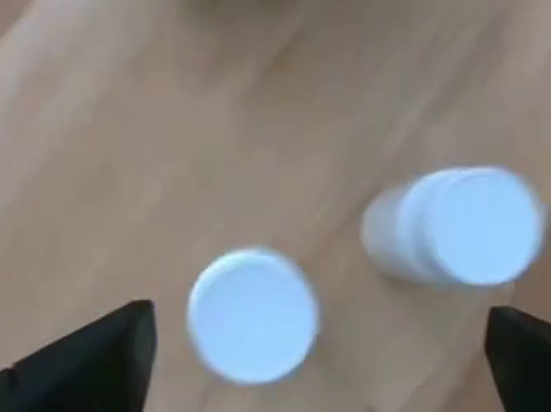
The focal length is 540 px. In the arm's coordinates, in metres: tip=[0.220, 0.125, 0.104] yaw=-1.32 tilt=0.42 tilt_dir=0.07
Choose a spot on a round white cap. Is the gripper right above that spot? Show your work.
Round white cap: pixel (253, 302)
Going straight down, the gripper lands at: (305, 318)
Error right in the picture ≈ -0.014 m
Error up in the picture ≈ 0.005 m
Picture right, in the arm's axes = (cos(yaw), sin(yaw)) = (cos(-1.32), sin(-1.32)) = (0.248, -0.969)
Picture up, in the arm's axes = (-sin(yaw), cos(yaw)) = (0.969, 0.248)
Move = error right × picture right + error up × picture up = -0.014 × (0.248, -0.969) + 0.005 × (0.969, 0.248) = (0.001, 0.015) m
Target = tip + move = (0.220, 0.125) + (0.001, 0.015) = (0.221, 0.140) m
Distance to move = √(0.001² + 0.015²) = 0.015 m
Lined up (within 0.02 m)? 0.015 < 0.02, so yes
